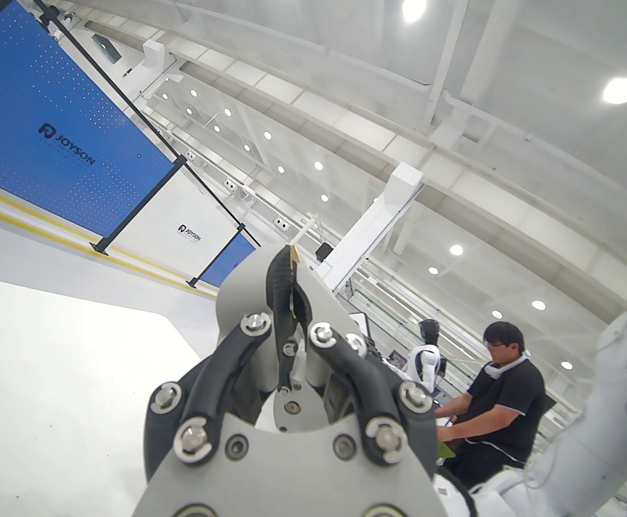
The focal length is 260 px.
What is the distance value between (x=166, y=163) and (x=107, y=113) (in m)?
0.611

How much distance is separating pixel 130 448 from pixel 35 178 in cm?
216.0

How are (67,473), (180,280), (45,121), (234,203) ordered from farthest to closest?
1. (234,203)
2. (180,280)
3. (45,121)
4. (67,473)

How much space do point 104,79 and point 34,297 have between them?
1929mm

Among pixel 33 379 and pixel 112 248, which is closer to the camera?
pixel 33 379

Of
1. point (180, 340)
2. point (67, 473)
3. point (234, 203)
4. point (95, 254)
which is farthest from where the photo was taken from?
point (234, 203)

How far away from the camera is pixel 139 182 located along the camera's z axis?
2.119m

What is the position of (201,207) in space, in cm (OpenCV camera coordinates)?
(-129.1, -59.4, 286.8)

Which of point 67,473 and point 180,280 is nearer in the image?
point 67,473

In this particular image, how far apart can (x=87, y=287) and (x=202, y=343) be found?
1.033m

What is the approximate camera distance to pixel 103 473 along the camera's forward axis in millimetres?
237

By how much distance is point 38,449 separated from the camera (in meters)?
0.204

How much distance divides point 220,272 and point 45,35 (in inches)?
124.51

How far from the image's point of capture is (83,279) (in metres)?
1.595

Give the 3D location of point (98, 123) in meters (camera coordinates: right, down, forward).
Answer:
(-1.491, -0.947, 1.633)

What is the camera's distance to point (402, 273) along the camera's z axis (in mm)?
6992

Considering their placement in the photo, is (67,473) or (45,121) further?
(45,121)

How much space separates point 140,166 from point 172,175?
1.067ft

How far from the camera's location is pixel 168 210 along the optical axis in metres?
2.538

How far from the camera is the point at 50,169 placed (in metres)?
1.536

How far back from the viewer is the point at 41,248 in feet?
4.797

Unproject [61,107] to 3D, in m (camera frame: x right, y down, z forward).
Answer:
(-1.568, -0.952, 1.408)

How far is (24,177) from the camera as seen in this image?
4.693 feet
